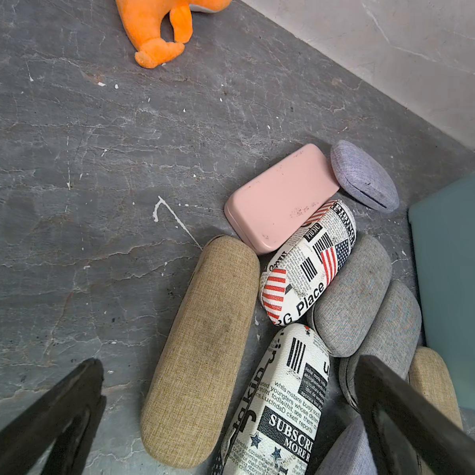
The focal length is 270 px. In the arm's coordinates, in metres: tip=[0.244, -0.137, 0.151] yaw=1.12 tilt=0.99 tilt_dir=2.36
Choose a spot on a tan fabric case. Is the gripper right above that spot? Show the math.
Tan fabric case: at (201, 349)
Going straight down, the gripper lands at: (160, 369)
Offset right in the image: about 0.027 m
Offset up in the image: about 0.012 m
Image right, in the arm's axes = (cos(yaw), sin(yaw)) = (cos(1.12), sin(1.12)) = (0.436, 0.900)
Image up, in the arm's axes = (-sin(yaw), cos(yaw)) = (-0.900, 0.436)
Move = offset right * image right + offset up * image up = 0.027 * (0.436, 0.900) + 0.012 * (-0.900, 0.436) = (0.001, 0.030) m
Target = tip + move = (0.244, -0.137) + (0.001, 0.030) = (0.245, -0.107) m
Length of the move = sqrt(0.001^2 + 0.030^2) = 0.030 m
Lined up (within 0.02 m)? 0.030 >= 0.02, so no
